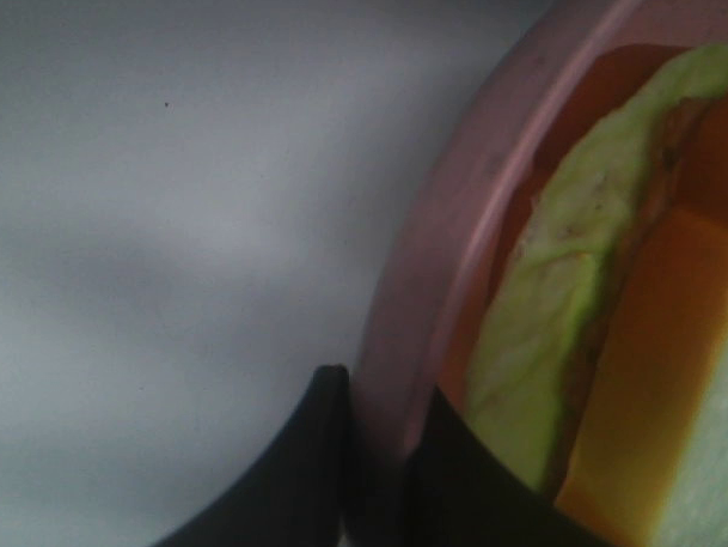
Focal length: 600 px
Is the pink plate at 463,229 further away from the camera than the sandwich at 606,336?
no
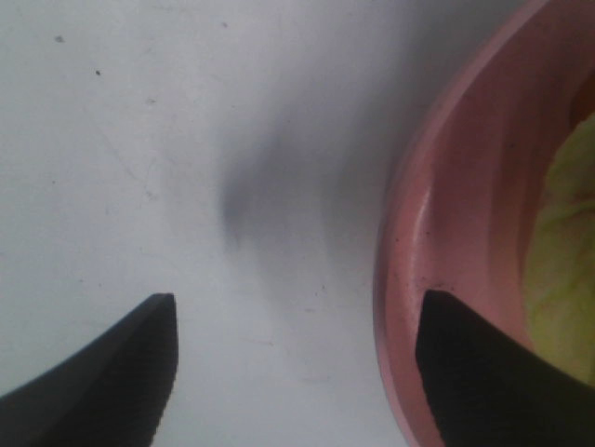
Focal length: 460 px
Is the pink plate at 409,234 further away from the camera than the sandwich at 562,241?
yes
